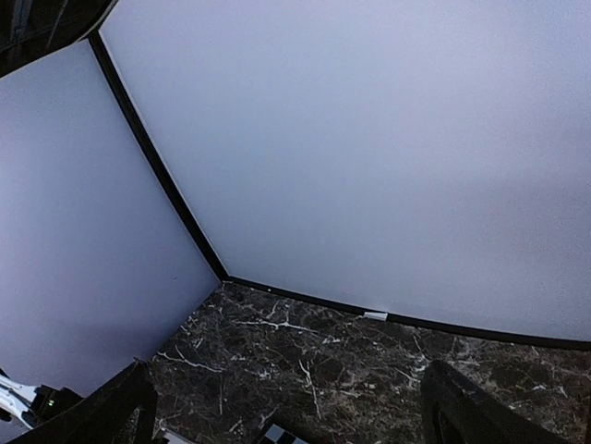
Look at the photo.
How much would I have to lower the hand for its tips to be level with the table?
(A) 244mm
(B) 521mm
(B)

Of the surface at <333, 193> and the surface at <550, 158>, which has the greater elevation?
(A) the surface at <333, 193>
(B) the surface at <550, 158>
(B)

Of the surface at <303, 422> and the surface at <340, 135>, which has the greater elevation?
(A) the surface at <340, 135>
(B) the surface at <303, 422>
(A)

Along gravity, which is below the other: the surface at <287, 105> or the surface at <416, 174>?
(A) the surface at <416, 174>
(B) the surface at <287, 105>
(A)

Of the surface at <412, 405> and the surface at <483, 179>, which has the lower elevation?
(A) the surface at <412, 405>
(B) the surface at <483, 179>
(A)

